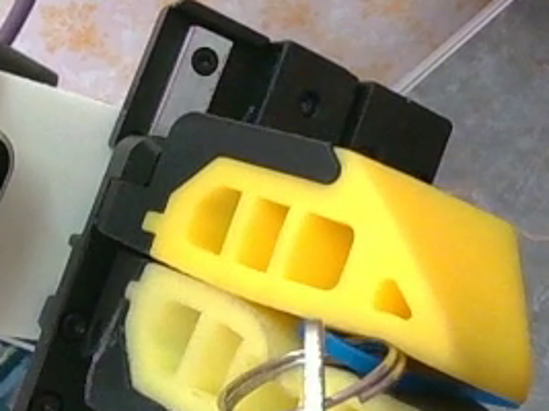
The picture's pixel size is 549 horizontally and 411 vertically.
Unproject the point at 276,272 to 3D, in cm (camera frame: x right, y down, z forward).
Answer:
(0.0, 1.0, 11.7)

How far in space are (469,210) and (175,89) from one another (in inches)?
2.95

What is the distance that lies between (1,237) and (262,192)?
0.214 ft

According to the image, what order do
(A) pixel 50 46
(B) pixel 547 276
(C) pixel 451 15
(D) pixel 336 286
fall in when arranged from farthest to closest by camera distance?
(C) pixel 451 15, (A) pixel 50 46, (B) pixel 547 276, (D) pixel 336 286

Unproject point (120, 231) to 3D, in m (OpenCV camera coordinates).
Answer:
(-0.027, 0.004, 0.143)

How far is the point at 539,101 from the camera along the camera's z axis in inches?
23.08

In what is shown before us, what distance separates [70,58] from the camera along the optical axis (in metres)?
0.713

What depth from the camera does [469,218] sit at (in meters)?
0.114

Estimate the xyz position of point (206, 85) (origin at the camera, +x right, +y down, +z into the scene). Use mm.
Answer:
(-14, -25, 169)

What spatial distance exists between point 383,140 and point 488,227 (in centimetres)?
6.3

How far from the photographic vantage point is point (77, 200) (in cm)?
17.0

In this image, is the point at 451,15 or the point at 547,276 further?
the point at 451,15

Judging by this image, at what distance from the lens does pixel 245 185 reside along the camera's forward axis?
126 mm

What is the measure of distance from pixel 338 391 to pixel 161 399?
0.111 feet

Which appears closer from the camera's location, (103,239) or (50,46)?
(103,239)

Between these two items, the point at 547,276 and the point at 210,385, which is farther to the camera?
the point at 547,276

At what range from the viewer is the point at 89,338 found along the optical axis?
154 mm

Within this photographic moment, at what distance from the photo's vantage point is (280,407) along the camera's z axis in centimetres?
11.3

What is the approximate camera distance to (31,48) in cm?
69.9

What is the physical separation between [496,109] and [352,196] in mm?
531

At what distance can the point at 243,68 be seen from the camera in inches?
6.77

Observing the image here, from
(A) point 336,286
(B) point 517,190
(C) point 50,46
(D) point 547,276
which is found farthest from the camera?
(C) point 50,46
